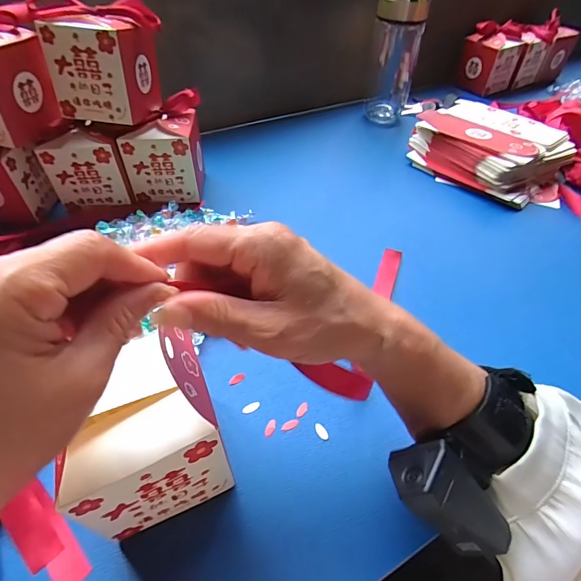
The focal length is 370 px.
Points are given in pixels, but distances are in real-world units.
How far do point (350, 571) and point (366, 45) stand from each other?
2.367 feet

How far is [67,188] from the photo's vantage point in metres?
0.44

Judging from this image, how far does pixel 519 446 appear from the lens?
201 millimetres

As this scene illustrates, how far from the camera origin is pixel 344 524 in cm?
24.1

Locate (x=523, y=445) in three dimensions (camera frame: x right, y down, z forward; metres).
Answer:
(0.125, 0.083, 0.201)

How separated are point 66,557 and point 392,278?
1.143 ft

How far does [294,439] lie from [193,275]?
0.525ft

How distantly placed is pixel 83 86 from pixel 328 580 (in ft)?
1.57

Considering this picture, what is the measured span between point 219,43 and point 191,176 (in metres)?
0.27

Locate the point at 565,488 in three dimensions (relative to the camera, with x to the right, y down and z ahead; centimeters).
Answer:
(14.6, 10.5, 19.8)

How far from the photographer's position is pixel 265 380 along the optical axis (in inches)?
12.50

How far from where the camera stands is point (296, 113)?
69.3 centimetres

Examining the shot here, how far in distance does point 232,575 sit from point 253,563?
13 millimetres

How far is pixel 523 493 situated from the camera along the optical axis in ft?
0.65

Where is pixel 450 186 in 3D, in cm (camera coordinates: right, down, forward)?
(23.6, -15.3, 55.2)

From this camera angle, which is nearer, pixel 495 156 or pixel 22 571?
pixel 22 571

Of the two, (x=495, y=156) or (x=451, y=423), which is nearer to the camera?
(x=451, y=423)

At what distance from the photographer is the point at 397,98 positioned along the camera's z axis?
673 mm

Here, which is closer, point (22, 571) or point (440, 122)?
point (22, 571)

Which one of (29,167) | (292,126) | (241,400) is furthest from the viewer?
(292,126)

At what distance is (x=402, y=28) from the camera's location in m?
0.59

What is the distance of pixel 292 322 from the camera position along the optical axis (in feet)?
0.57

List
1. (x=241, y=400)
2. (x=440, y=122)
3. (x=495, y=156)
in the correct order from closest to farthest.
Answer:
(x=241, y=400)
(x=495, y=156)
(x=440, y=122)
